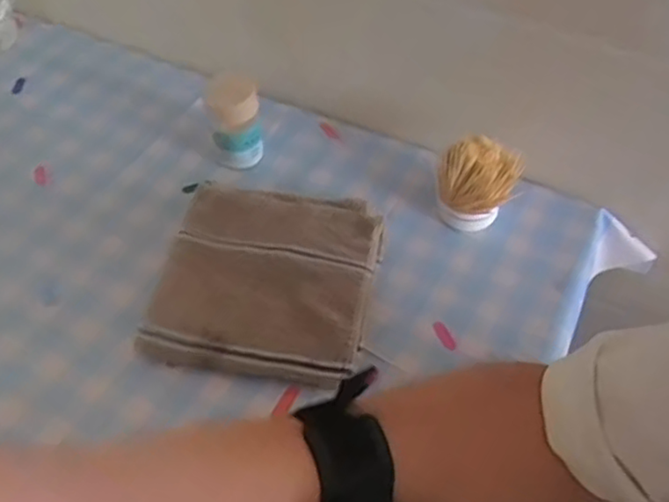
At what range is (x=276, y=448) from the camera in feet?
1.018

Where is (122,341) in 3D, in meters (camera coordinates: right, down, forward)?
(-0.166, 0.071, 0.564)

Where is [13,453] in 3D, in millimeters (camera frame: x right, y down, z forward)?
(-124, 79, 283)

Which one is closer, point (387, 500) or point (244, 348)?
point (387, 500)

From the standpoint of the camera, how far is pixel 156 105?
75.2cm

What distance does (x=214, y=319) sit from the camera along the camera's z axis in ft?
1.820

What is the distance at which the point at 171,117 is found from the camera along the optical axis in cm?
73.9

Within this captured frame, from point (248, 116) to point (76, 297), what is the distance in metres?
0.218

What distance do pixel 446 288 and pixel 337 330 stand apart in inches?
4.57

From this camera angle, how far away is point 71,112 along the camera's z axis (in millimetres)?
730

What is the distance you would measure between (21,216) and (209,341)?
0.777 feet

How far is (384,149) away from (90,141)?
291 millimetres

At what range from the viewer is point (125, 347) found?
55.9cm

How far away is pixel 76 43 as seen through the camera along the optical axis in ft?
2.658

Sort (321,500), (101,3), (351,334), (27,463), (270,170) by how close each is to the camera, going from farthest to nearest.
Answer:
(101,3) → (270,170) → (351,334) → (321,500) → (27,463)

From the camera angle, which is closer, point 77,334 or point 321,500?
point 321,500

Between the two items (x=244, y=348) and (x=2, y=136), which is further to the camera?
(x=2, y=136)

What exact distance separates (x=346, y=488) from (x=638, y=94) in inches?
18.24

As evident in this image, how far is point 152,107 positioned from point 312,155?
0.188m

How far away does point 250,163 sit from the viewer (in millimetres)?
676

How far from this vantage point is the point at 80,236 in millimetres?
633

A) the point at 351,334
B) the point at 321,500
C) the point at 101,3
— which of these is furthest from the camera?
the point at 101,3

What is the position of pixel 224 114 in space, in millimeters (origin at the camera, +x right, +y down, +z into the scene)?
(-100, -125, 646)
